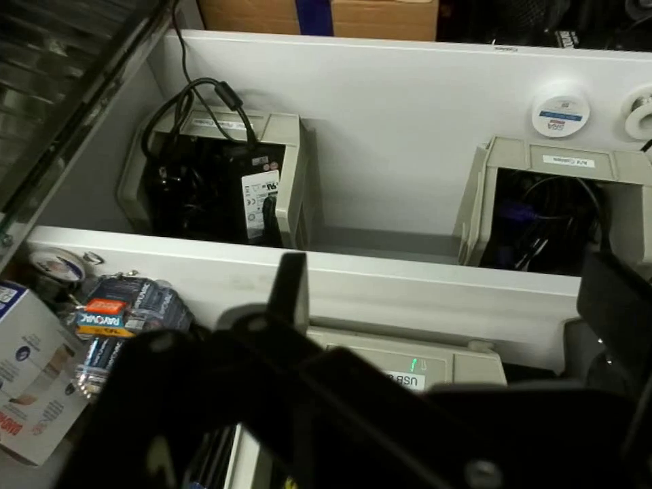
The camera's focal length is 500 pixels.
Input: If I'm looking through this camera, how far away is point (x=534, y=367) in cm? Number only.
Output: 48.8
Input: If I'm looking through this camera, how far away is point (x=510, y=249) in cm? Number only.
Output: 59.9
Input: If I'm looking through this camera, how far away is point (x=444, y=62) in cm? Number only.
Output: 58.2
